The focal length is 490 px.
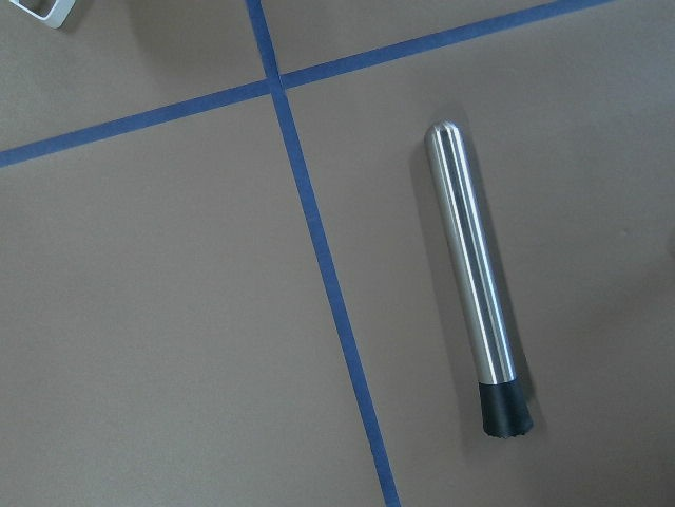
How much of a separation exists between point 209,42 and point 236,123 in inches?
2.18

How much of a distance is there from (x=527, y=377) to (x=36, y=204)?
35.6cm

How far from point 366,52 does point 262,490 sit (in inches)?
12.15

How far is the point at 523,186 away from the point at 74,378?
13.15 inches

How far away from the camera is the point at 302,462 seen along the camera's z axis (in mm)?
342

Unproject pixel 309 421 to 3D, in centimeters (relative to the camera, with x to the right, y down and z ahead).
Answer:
(-2.0, 11.5, 34.0)

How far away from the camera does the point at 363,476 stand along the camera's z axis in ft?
1.127

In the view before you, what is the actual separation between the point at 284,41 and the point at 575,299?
0.266 m

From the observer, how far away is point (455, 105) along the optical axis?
333 mm

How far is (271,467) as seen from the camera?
1.120ft

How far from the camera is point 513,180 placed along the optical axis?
1.104 feet

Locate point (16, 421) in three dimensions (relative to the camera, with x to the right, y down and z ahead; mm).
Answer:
(-220, 113, 334)

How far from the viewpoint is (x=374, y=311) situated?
338mm

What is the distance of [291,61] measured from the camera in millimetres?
328

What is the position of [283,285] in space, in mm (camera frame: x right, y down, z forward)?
(-37, 20, 335)

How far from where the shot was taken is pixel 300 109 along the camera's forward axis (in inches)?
12.97

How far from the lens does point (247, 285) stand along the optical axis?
1.097 ft

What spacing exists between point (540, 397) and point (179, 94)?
323mm
